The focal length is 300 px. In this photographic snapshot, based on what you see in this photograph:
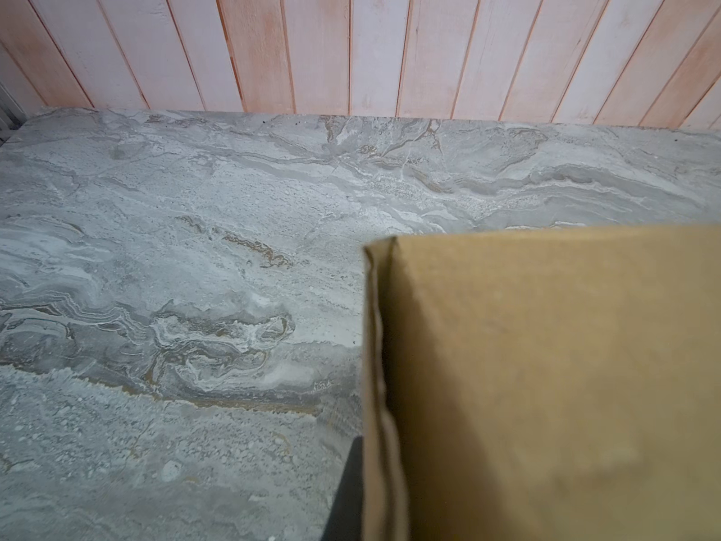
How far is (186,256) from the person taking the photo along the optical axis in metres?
0.271

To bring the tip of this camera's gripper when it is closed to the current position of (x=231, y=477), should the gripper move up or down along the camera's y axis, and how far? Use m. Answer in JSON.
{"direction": "down", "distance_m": 0.061}

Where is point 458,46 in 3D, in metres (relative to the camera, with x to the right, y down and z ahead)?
(0.117, -0.249, 0.363)

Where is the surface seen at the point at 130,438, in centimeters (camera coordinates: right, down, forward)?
(-14.1, 9.7, 19.0)

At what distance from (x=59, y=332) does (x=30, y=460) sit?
0.081 metres

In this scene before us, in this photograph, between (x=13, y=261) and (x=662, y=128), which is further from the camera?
(x=662, y=128)

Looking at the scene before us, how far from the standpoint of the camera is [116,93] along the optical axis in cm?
39.5

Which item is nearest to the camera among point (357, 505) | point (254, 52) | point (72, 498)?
point (357, 505)

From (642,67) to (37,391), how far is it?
0.680 m

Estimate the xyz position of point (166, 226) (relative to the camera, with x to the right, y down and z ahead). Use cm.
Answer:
(-17.9, -3.8, 29.0)

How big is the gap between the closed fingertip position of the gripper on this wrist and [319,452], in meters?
0.111

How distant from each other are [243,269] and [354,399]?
5.50 inches

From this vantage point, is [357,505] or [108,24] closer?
[357,505]

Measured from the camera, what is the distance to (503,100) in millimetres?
408

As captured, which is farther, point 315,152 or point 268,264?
point 315,152

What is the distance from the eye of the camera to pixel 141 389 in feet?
0.678

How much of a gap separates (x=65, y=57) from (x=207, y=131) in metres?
0.168

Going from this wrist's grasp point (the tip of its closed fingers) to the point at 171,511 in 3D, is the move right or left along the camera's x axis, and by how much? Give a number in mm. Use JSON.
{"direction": "left", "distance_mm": 108}

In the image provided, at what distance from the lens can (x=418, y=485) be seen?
12.6cm

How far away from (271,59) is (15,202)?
0.945 ft

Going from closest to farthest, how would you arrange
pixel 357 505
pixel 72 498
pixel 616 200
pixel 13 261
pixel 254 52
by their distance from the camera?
1. pixel 357 505
2. pixel 72 498
3. pixel 13 261
4. pixel 616 200
5. pixel 254 52

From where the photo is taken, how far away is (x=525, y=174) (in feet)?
1.158

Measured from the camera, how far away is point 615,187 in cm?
34.5

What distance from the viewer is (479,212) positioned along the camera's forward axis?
1.032 feet

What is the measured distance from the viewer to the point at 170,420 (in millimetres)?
196

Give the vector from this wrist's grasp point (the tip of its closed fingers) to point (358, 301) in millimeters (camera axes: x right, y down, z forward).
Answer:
(-5, -29, 156)

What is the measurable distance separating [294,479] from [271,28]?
410mm
